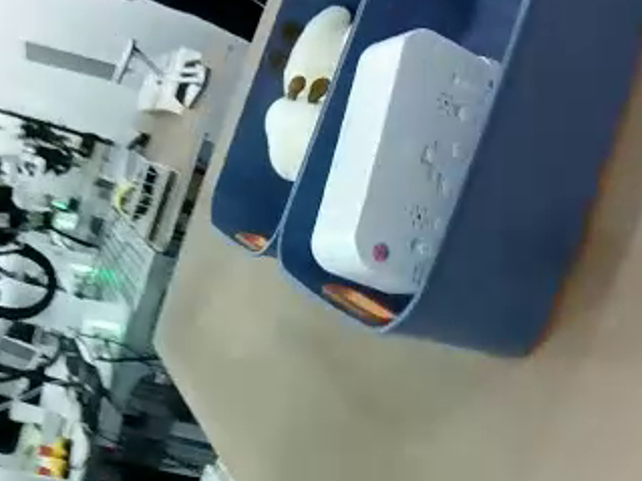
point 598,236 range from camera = 15 inches
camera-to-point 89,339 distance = 83 inches
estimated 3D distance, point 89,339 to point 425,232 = 75 inches
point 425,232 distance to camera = 15 inches
